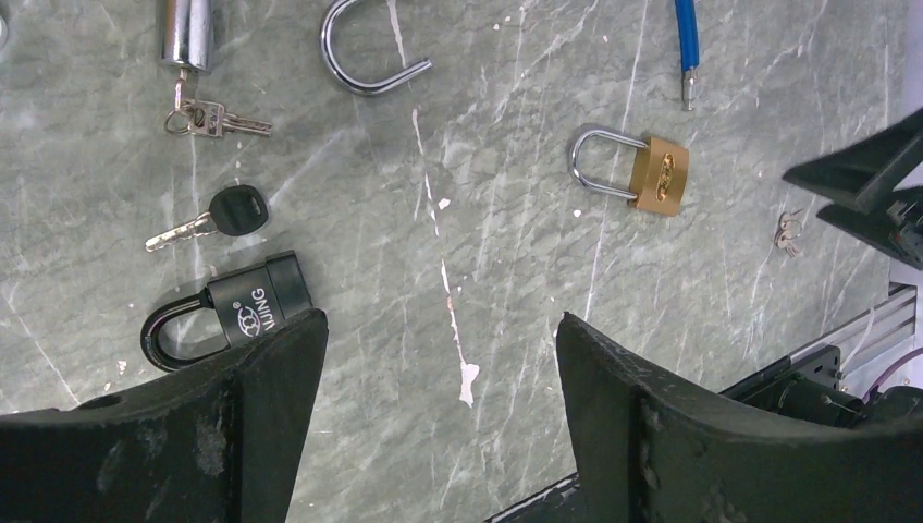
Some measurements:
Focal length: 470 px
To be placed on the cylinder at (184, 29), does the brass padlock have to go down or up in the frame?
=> up
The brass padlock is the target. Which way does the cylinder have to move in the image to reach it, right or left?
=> right
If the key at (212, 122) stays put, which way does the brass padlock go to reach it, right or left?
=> left
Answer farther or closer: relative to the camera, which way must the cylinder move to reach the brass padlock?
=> farther
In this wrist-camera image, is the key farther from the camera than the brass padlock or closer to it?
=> closer
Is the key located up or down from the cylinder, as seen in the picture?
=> down
